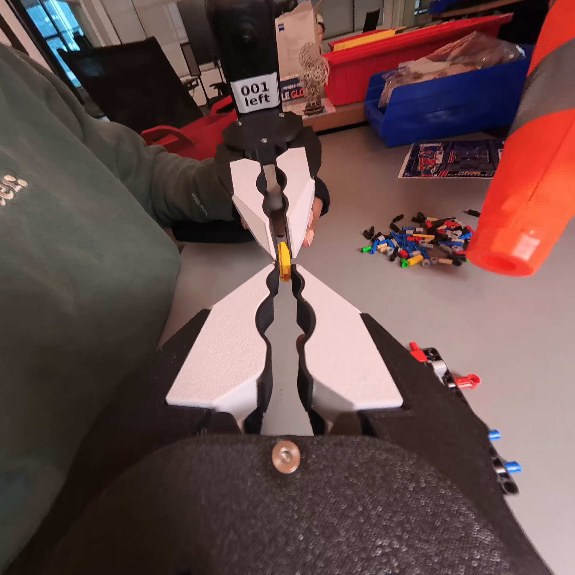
<question>When you look at this photo, can you tell me which of the two, the surface at (9, 524) or the surface at (62, 106), is positioned farther away from the camera that took it?
[1] the surface at (62, 106) [2] the surface at (9, 524)</question>
<answer>1</answer>
<question>Give me the direct distance from the surface at (220, 227) to the surface at (473, 2).
[1] 96.4 cm [2] 358.3 cm [3] 149.3 cm [4] 231.3 cm</question>
<answer>2</answer>
<question>Is the camera closer to the surface at (452, 167) than to the surface at (136, 95)?
[1] No [2] Yes</question>
<answer>2</answer>
<question>Find the depth of the surface at (220, 227).
[1] 23.5 cm [2] 36.9 cm</question>
<answer>2</answer>
<question>Check whether the surface at (473, 2) lies at a greater depth than the surface at (488, 165).
[1] No [2] Yes</question>
<answer>2</answer>
<question>Quick check: how far is the surface at (9, 524) from the surface at (452, 167)?
[1] 61.0 cm [2] 8.5 cm [3] 31.6 cm [4] 16.3 cm</question>
<answer>1</answer>
<question>How far is it from the surface at (488, 165) over to the surface at (62, 106)?
[1] 160.8 cm [2] 96.3 cm [3] 57.6 cm</question>
<answer>3</answer>
